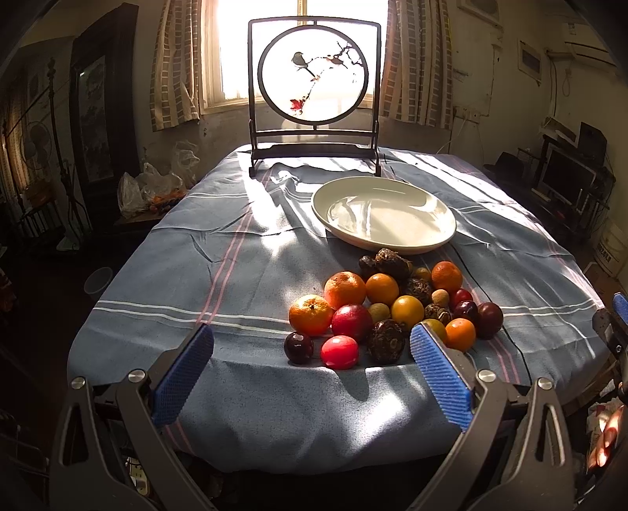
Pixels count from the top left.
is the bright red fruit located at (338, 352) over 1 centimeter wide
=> Yep
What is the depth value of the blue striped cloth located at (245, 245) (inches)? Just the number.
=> 14.1
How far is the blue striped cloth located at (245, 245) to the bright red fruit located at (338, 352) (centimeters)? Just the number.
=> 22.8
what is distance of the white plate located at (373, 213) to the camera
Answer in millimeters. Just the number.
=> 425
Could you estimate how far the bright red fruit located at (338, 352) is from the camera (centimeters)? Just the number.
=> 19.4
